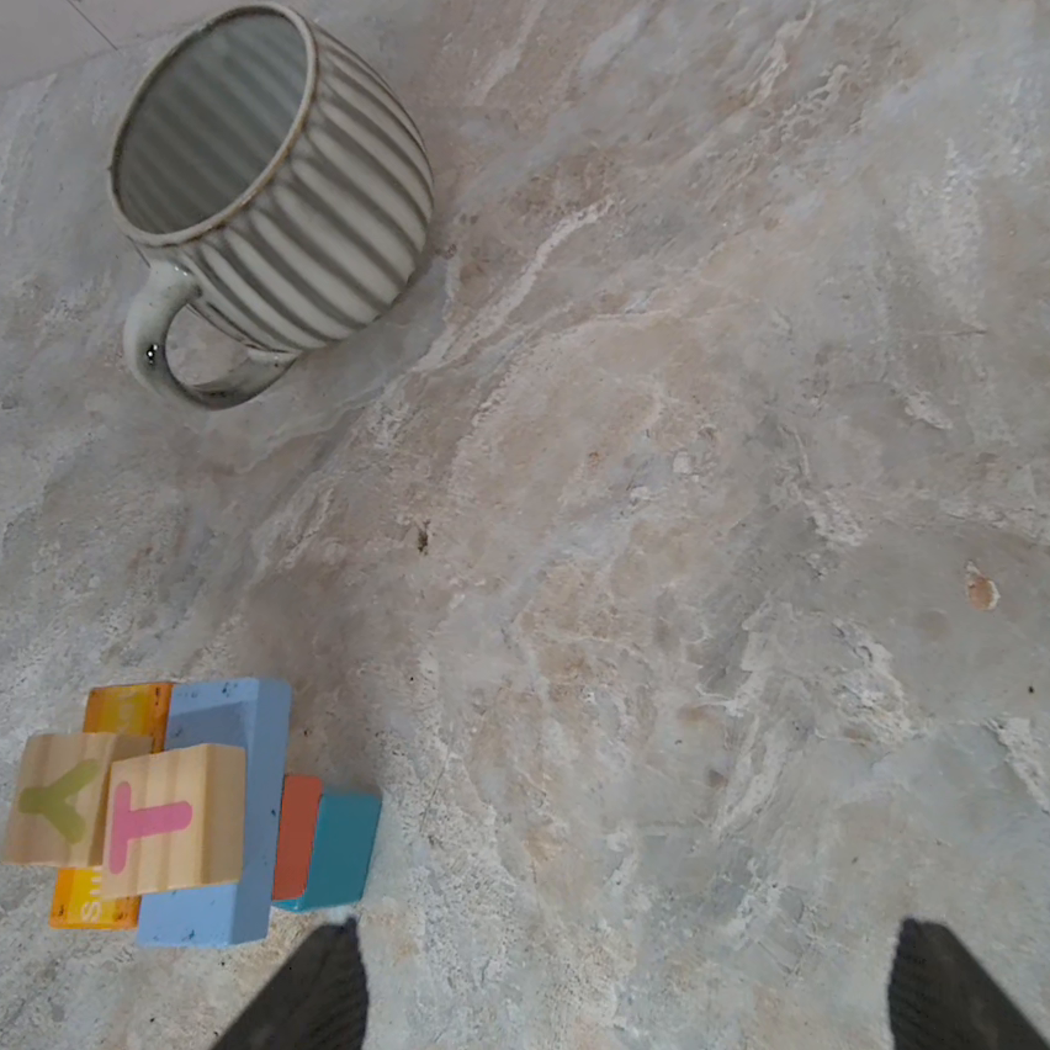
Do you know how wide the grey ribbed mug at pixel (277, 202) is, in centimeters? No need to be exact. It measures about 9 cm.
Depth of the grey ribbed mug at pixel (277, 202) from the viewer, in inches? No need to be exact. 10 in, roughly.
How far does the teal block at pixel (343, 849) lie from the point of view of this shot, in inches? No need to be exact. It's roughly 10 in from the lens.
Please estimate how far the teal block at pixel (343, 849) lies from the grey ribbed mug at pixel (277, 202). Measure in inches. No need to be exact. Somewhere around 7 in.
